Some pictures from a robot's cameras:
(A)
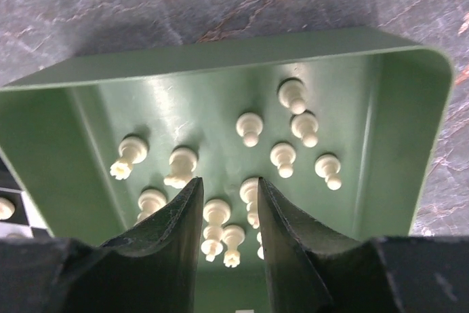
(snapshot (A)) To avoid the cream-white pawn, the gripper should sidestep right.
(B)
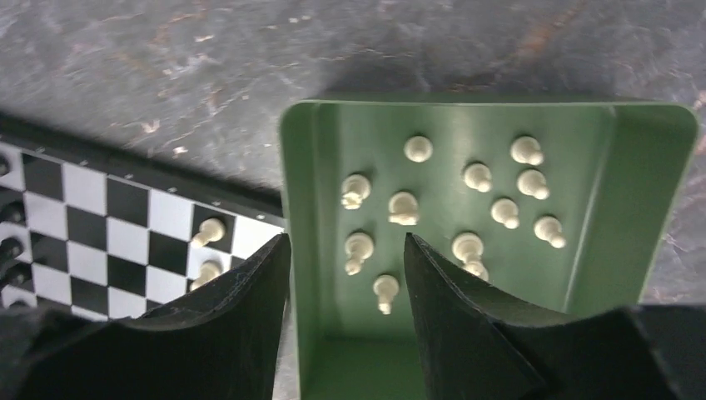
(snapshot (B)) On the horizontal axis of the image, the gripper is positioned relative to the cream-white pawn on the left.
